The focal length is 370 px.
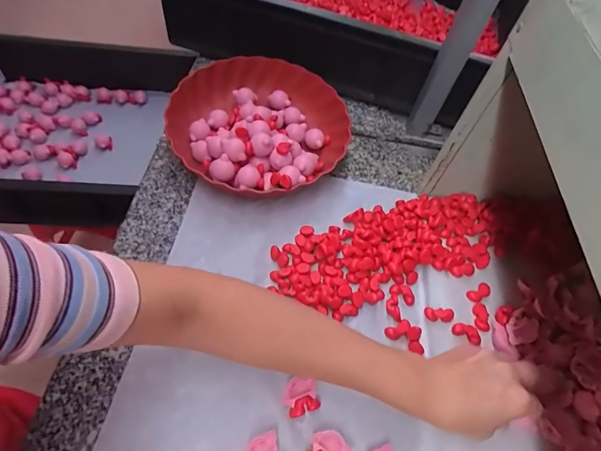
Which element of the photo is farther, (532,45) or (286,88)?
(286,88)

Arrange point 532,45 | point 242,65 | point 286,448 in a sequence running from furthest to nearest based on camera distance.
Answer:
point 242,65, point 286,448, point 532,45

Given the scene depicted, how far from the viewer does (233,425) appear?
349mm

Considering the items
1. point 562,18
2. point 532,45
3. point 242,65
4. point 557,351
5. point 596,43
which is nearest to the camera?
point 596,43

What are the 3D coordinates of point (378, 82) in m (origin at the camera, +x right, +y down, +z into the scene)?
(0.123, -0.224, 0.579)

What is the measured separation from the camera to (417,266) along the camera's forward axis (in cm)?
45.6

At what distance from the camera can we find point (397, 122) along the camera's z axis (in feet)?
1.983

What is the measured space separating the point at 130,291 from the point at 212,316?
68 mm

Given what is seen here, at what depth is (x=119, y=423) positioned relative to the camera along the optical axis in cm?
33.7

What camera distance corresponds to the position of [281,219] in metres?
0.471

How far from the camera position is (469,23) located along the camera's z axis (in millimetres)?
436

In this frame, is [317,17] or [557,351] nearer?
[557,351]

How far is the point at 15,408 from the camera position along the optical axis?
1.238 feet

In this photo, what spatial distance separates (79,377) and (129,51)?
749 mm

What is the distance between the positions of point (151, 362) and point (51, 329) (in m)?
0.166

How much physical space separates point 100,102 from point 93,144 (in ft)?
0.536

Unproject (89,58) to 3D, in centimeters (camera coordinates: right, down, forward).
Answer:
(-49.2, -38.7, 85.9)

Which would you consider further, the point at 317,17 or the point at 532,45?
the point at 317,17

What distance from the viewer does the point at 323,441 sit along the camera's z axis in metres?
0.340

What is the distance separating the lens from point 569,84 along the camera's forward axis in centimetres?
26.1

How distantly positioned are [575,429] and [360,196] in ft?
1.095

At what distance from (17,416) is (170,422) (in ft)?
0.548

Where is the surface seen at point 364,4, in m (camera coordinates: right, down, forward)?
(0.121, -0.419, 0.701)
